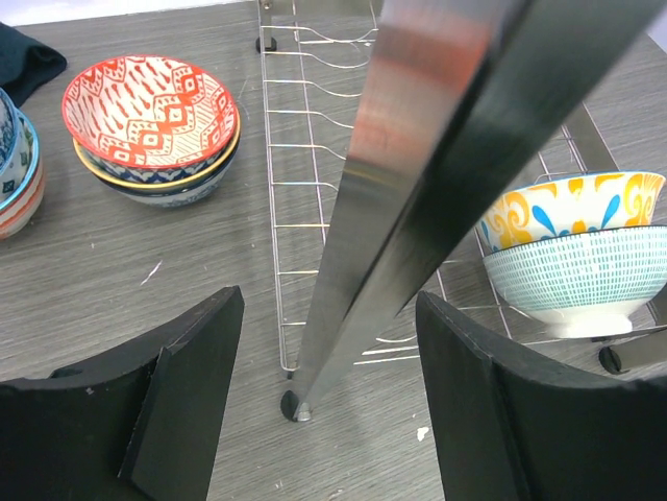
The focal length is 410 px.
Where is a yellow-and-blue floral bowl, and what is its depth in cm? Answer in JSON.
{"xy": [608, 200], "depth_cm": 23.0}
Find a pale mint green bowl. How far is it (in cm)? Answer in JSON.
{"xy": [579, 282], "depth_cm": 23.4}
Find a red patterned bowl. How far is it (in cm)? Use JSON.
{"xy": [153, 117], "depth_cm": 34.3}
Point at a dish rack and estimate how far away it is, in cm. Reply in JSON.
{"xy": [316, 56], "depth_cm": 46.1}
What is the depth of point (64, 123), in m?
0.383
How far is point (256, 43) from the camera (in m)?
0.462
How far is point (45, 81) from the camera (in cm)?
40.1
